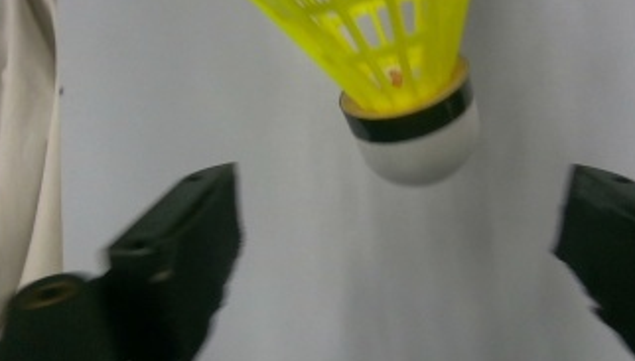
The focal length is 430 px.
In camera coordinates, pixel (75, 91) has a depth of 0.20 meters.
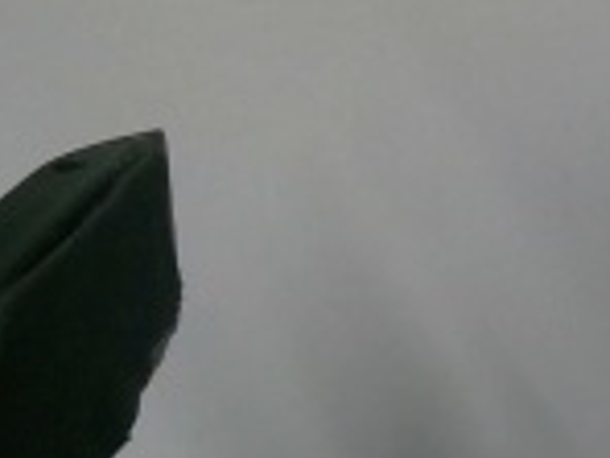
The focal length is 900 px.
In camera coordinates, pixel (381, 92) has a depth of 0.20 meters.
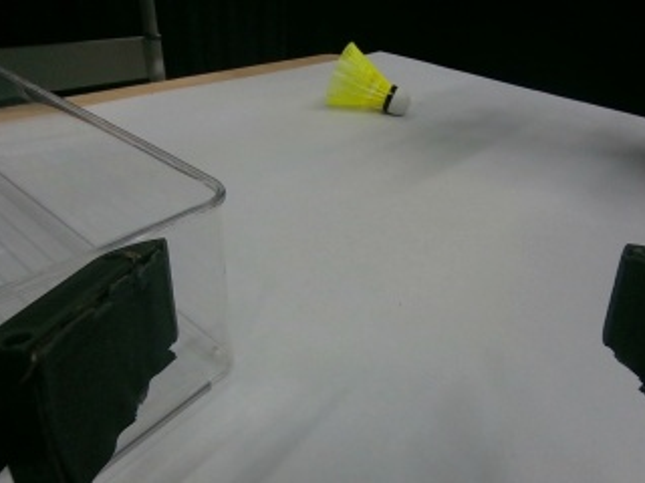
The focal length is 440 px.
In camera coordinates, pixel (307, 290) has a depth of 0.22 meters.
